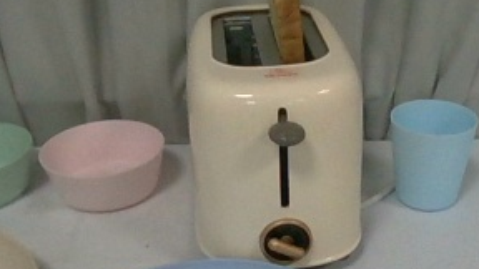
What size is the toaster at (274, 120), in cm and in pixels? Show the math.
Actual size ≈ 18.9 cm
Opposite edges: (274, 34), (274, 261)
Apparent size = 261 - 34 = 227 px
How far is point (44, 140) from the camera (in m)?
0.71
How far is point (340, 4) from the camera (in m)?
0.61
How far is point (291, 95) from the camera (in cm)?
45.8
